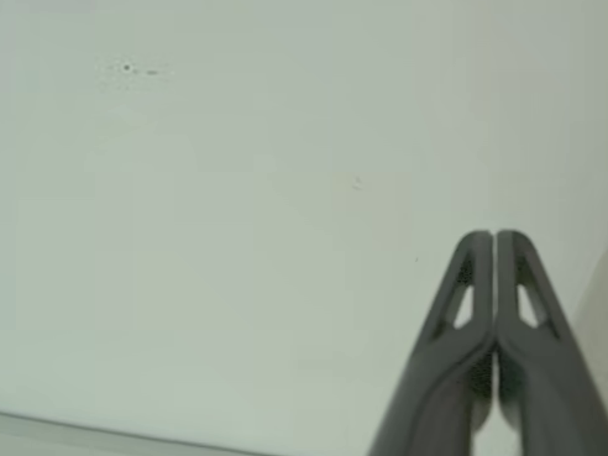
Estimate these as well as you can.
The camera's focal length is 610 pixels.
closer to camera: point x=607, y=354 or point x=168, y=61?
Point x=607, y=354
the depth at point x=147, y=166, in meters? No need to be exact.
About 0.67 m
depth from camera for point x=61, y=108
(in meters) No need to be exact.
About 0.66 m
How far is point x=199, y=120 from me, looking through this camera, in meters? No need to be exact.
About 0.63 m
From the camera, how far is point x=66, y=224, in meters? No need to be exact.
About 0.75 m
